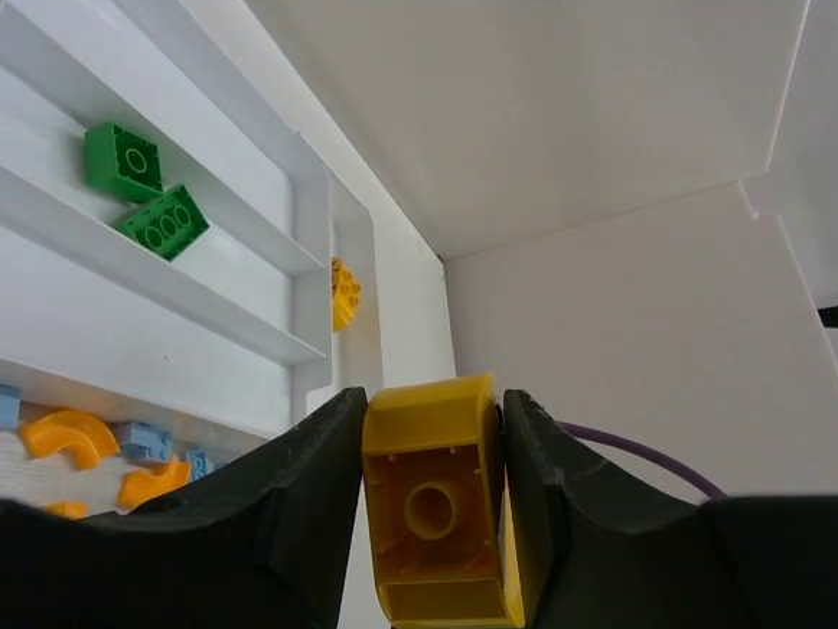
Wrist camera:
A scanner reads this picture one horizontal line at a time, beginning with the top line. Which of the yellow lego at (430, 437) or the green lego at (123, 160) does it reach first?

the green lego

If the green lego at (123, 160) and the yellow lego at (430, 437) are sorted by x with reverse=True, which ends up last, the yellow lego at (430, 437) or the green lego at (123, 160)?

the green lego

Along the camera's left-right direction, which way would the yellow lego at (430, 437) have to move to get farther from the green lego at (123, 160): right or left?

right

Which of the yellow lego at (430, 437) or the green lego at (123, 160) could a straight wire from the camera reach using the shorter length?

the yellow lego

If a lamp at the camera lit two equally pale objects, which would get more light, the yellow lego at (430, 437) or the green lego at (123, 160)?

the yellow lego

